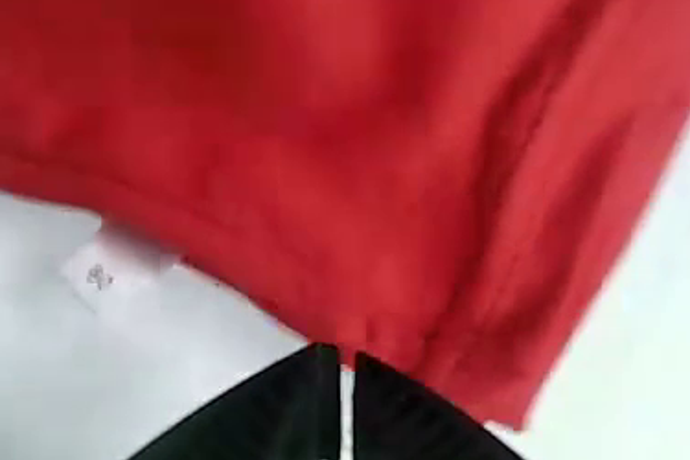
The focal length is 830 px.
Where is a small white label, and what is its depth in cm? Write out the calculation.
Location: (118, 262)
Opposite edges: (90, 239), (141, 290)
Apparent size = sqrt((141 - 90)^2 + (290 - 239)^2) = 72 px
Actual size ≈ 1.5 cm
Depth = focal length * actual size / apparent size = 830 * 1.5 / 72 = 17.3 cm
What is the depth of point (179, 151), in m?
0.158
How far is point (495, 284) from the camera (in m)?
0.167
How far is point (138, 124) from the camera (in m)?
0.157
